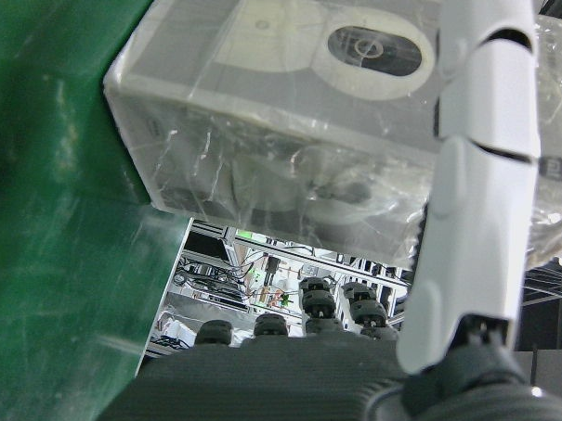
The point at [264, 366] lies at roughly 10 centimetres from the camera.
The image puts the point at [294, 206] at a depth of 16 centimetres.
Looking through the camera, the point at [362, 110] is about 14 centimetres away.
